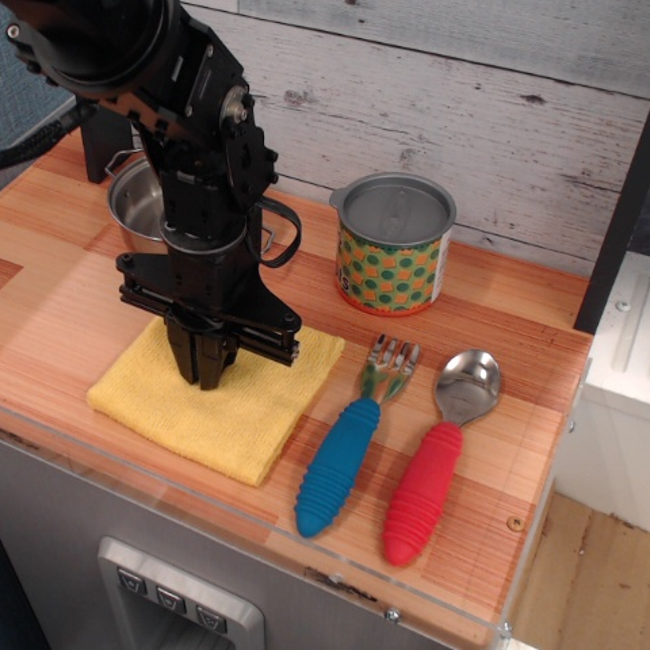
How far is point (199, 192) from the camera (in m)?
0.353
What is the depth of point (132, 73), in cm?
25.3
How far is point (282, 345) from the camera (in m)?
0.410
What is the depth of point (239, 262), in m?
0.402
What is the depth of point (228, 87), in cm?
31.4
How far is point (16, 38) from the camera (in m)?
0.274
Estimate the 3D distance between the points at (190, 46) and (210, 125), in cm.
3.1
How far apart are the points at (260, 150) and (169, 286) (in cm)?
9.2
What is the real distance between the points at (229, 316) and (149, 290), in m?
0.059
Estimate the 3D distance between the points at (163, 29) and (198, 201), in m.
0.112
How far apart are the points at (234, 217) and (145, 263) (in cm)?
7.0
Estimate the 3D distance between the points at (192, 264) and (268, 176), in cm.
5.4
